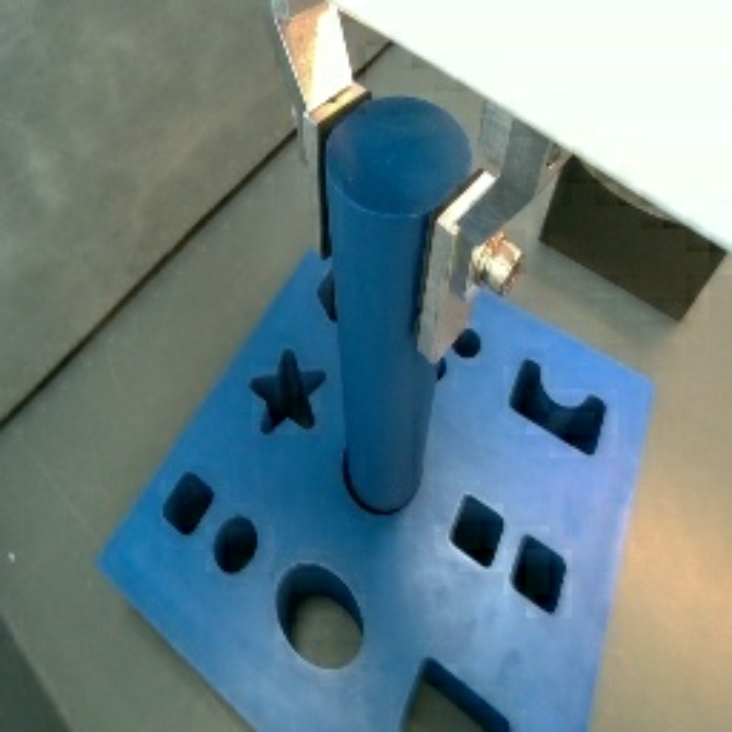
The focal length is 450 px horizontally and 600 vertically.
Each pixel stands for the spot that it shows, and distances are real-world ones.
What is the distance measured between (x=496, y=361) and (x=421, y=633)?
0.127m

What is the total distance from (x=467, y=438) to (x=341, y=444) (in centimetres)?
7.0

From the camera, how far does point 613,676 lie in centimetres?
23.8

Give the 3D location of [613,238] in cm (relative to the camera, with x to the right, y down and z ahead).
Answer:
(19.6, -7.5, 34.0)

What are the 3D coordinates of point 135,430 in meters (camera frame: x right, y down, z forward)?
(-0.156, 0.032, 0.314)

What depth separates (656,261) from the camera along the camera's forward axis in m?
0.328

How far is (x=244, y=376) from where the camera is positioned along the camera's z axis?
10.68 inches

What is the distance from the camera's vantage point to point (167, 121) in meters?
0.379

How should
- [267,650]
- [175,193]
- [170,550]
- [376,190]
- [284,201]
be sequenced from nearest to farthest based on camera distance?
[376,190] → [267,650] → [170,550] → [175,193] → [284,201]

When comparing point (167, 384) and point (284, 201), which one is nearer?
point (167, 384)

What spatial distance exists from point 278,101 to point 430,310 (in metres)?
0.380

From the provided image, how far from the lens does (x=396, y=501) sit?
22.3 cm

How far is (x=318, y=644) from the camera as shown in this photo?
0.248 metres

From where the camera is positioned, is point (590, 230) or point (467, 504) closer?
point (467, 504)

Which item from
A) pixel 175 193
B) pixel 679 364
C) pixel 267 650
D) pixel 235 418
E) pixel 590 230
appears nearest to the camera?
pixel 267 650

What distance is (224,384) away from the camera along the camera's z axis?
269mm

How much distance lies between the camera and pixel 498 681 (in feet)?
0.645

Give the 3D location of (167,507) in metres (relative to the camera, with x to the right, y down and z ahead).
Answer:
(-0.102, 0.056, 0.239)

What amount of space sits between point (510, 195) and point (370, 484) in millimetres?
132

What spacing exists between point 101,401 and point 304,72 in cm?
27.2

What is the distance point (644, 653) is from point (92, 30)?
486 mm

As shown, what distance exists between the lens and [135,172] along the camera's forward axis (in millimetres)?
366

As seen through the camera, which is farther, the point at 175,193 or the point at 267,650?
the point at 175,193
